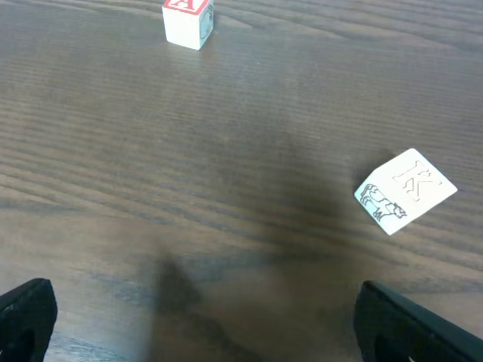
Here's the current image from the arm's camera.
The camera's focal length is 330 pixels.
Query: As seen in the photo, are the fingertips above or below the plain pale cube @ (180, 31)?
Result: In the photo, the fingertips are below the plain pale cube @ (180, 31).
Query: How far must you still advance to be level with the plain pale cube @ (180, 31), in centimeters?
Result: About 20.6 centimeters.
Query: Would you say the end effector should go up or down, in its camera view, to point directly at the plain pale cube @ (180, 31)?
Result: In the picture, up.
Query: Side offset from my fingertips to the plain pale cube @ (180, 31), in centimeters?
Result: Roughly 1.5 centimeters to the left for the plain pale cube @ (180, 31).
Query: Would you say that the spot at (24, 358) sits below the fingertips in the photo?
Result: Yes.
